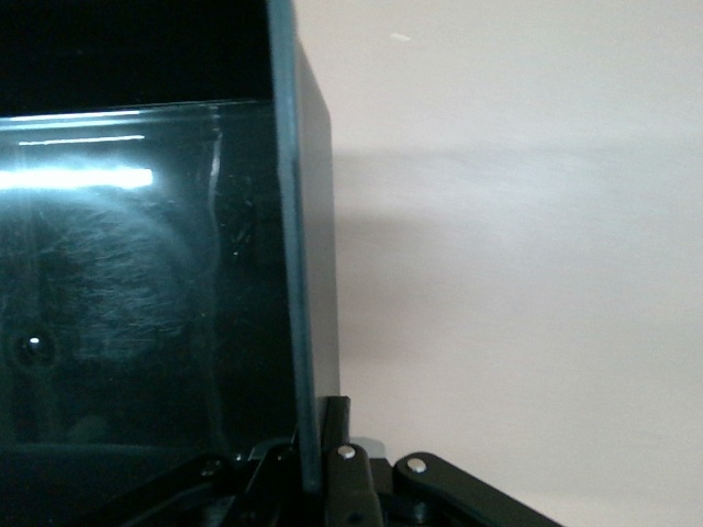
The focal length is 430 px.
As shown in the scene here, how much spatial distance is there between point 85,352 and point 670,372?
1.238ft

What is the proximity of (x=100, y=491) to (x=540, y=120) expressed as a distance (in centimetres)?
34.7

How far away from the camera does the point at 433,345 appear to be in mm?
325

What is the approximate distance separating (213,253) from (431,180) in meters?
0.172

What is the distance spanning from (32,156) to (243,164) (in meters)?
0.103

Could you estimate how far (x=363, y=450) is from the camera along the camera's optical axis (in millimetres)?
119

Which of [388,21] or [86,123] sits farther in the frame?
[388,21]

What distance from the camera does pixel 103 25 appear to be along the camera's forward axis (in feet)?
0.422

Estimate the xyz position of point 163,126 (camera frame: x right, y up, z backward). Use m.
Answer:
(-0.087, 0.063, -0.191)

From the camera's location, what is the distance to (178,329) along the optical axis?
207 mm

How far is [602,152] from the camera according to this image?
0.290 m

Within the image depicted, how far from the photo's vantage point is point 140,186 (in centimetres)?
19.8

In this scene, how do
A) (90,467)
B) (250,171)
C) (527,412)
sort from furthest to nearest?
(527,412) > (90,467) > (250,171)

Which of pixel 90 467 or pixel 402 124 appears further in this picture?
pixel 402 124

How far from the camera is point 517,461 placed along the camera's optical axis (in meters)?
0.330

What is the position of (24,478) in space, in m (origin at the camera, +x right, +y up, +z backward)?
(-0.173, -0.112, -0.221)

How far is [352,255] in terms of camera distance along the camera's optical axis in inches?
12.75

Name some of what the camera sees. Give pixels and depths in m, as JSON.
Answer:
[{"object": "wall", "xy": [292, 276], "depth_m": 0.098}]
